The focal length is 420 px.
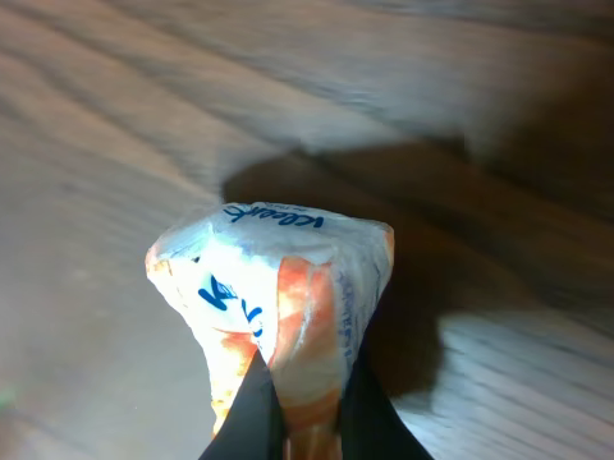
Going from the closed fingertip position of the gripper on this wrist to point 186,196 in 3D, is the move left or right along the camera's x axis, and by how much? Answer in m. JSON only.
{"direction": "left", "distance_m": 0.031}

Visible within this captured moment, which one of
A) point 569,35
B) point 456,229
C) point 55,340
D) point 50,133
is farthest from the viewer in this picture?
point 55,340

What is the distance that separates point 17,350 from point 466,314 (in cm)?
22.5

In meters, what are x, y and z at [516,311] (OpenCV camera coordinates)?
(0.043, 0.017, 0.086)

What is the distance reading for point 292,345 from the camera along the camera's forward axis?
6.9cm

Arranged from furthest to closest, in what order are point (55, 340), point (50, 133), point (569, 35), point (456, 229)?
point (55, 340) > point (50, 133) > point (456, 229) > point (569, 35)

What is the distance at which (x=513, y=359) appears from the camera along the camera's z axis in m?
0.091

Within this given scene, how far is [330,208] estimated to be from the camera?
0.095m

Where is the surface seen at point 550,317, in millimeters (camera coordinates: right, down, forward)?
(48, 17, 83)

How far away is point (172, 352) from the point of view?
14.7 cm

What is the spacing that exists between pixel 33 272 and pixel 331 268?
15.4 cm

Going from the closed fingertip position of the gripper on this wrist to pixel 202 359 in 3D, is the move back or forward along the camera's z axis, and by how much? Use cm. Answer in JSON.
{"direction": "forward", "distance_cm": 4.6}

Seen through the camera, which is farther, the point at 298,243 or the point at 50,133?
the point at 50,133

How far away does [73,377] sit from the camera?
193 millimetres

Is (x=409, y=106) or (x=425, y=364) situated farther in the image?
(x=425, y=364)

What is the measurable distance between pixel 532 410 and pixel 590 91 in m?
0.069

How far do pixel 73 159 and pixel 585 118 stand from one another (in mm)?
133

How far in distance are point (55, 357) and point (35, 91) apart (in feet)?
0.424

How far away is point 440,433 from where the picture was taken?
108 millimetres

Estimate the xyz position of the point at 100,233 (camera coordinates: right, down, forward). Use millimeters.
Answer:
(-69, 1, 137)

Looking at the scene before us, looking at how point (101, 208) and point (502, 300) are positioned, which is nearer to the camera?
point (502, 300)

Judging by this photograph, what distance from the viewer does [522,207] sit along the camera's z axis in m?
0.077

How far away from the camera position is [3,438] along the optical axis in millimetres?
285

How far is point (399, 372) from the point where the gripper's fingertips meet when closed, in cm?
2.8

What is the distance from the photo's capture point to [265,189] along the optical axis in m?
0.100

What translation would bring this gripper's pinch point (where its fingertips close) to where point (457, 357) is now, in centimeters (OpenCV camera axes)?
(3.7, -0.5, 0.2)
